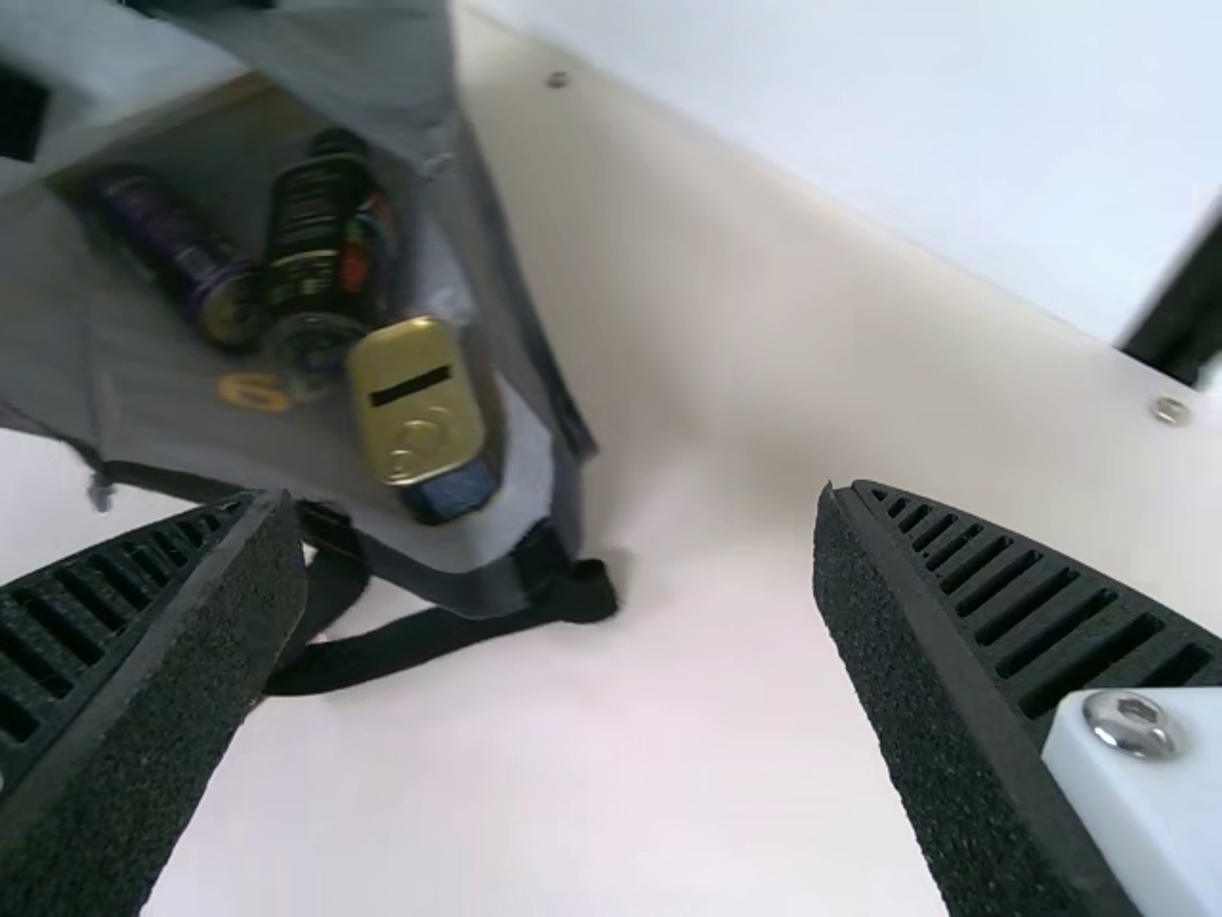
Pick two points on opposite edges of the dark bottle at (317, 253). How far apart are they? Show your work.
Real size ≈ 6.9 cm
Endpoints: (268, 253), (394, 253)
Size in pixels = 394 − 268 = 126 px
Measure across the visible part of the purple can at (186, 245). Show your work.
Real size ≈ 5.4 cm
Endpoints: (151, 283), (209, 222)
Size in pixels = √((209 − 151)² + (283 − 222)²) = 84 px
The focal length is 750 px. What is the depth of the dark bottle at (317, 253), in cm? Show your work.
Distance = focal length × real size / size in pixels = 750 × 6.9 / 126 = 41.1 cm
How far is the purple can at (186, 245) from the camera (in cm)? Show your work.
Distance = focal length × real size / size in pixels = 750 × 5.4 / 84 = 48.2 cm
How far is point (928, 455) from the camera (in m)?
0.366
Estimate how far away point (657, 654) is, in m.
0.342
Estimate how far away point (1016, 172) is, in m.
0.350
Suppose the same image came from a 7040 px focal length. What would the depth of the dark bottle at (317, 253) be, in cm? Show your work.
Distance = focal length × real size / size in pixels = 7040 × 6.9 / 126 = 385.5 cm
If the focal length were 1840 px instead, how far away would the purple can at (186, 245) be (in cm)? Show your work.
Distance = focal length × real size / size in pixels = 1840 × 5.4 / 84 = 118.3 cm
